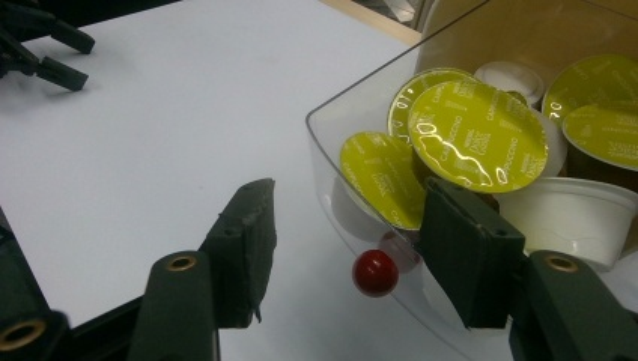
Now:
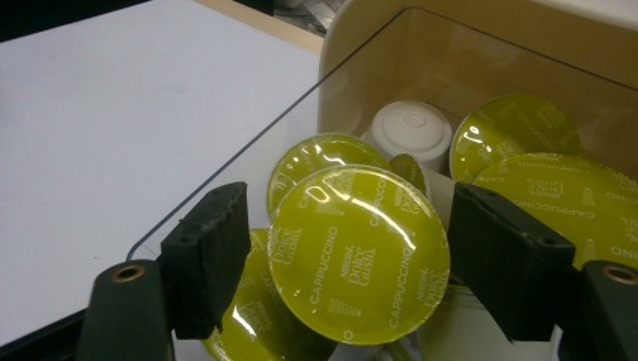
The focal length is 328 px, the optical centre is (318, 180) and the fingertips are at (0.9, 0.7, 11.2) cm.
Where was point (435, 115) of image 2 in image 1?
[531, 73]
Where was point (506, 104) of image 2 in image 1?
[602, 62]
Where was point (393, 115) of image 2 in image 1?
[493, 69]
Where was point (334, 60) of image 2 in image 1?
[440, 24]
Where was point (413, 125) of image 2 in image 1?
[511, 77]
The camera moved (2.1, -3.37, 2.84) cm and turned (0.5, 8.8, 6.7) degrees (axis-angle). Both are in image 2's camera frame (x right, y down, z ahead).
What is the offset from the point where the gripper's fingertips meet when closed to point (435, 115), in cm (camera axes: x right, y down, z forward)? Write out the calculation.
Match in image 1: (531, 73)
Lens distortion: small
Without the rotation = (531, 73) rotated by (-0.5, -8.8, -6.7) degrees = (453, 65)
Disparity in y = 65 − 115 = -50 px
Pixels from centre = 65 − 180 = -115 px
Depth = (focal length × move down − pixels from centre × move ahead) ÷ disparity = (328 × (-3.37) − (-115) × 2.84) ÷ (-50) = (-1105.36 − (-326.6)) ÷ (-50) = -778.76 ÷ (-50) = 15.6 cm
Right of the camera = (x − centre x) × depth ÷ focal length = (435 − 318) × 15.6 ÷ 328 = 5.6 cm
Down from the camera = (y − centre y) × depth ÷ focal length = (115 − 180) × 15.6 ÷ 328 = -3.1 cm
Offset = (right, down, depth) − fingertips = (5.6, -3.1, 15.6) − (0.9, 0.7, 11.2) = (4.7, -3.8, 4.4) cm
Would the fingertips close on that exact spot? no
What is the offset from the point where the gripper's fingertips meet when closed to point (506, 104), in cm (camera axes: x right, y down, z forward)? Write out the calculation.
Match in image 1: (602, 62)
Lens distortion: small
Without the rotation = (602, 62) rotated by (-0.5, -8.8, -6.7) degrees = (510, 51)
Disparity in y = 51 − 104 = -53 px
Pixels from centre = 51 − 180 = -129 px
Depth = (focal length × move down − pixels from centre × move ahead) ÷ disparity = (328 × (-3.37) − (-129) × 2.84) ÷ (-53) = (-1105.36 − (-366.36)) ÷ (-53) = -739 ÷ (-53) = 13.9 cm
Right of the camera = (x − centre x) × depth ÷ focal length = (506 − 318) × 13.9 ÷ 328 = 8.0 cm
Down from the camera = (y − centre y) × depth ÷ focal length = (104 − 180) × 13.9 ÷ 328 = -3.2 cm
Offset = (right, down, depth) − fingertips = (8.0, -3.2, 13.9) − (0.9, 0.7, 11.2) = (7.1, -3.9, 2.7) cm
Would the fingertips close on that exact spot? no
